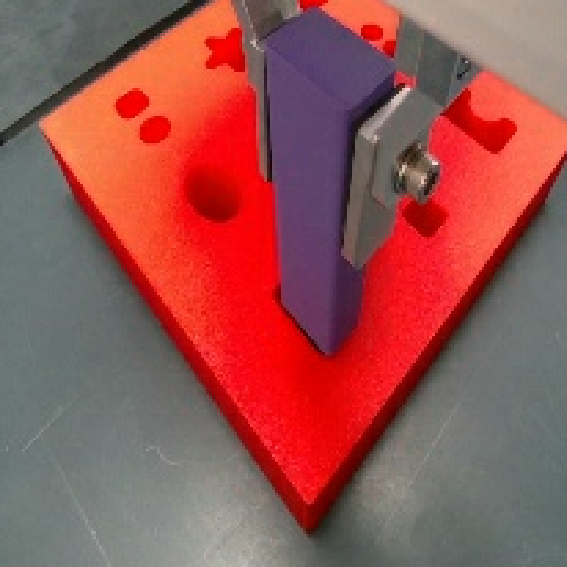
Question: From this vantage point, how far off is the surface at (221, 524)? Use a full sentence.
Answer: The camera sees the surface at (221, 524) at a depth of 21cm.

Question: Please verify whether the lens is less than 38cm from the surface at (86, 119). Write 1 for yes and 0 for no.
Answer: 1

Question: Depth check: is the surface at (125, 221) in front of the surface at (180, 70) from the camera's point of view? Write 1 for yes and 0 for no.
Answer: 1

